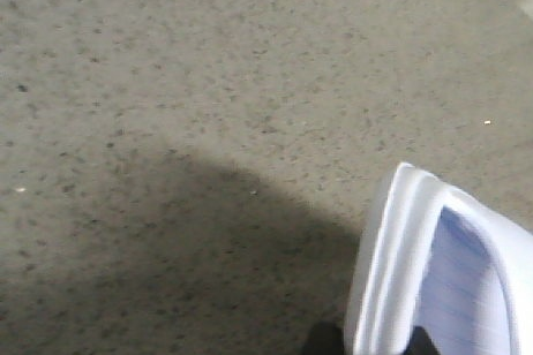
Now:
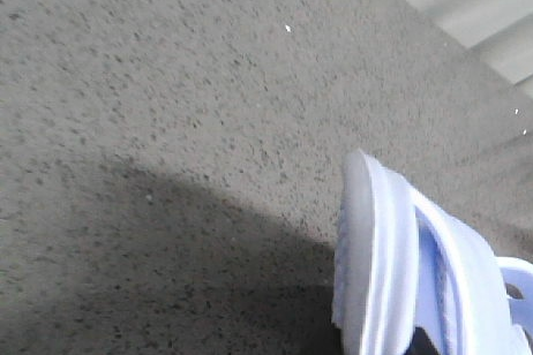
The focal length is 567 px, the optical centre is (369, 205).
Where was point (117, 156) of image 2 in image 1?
[255, 112]
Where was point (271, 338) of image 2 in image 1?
hidden
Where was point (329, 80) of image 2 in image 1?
[422, 55]
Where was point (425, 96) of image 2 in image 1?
[503, 76]
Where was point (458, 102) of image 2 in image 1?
[532, 84]
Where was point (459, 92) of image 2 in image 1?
out of view
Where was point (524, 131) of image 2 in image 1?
out of view
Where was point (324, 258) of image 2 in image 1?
hidden
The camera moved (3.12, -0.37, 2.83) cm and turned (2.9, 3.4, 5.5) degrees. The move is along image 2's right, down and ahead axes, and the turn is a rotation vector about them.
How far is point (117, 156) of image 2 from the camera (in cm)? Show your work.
Same point in image 1: (255, 112)
Lens distortion: small
Without the rotation = (255, 112) rotated by (-2.9, -3.4, -5.5) degrees = (213, 153)
Parallax in x = 213 - 117 = 96 px
Pixels from centre = 213 - 369 = -156 px
Depth = (focal length × move right - pixels from centre × move ahead) / parallax = (567 × 3.12 - (-156) × 2.83) / 96 = (1769.04 - (-441.48)) / 96 = 2210.52 / 96 = 23.0 cm
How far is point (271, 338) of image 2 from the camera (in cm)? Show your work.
Same point in image 1: hidden, so can't triangulate
Depth by eye ≈ 26.4 cm
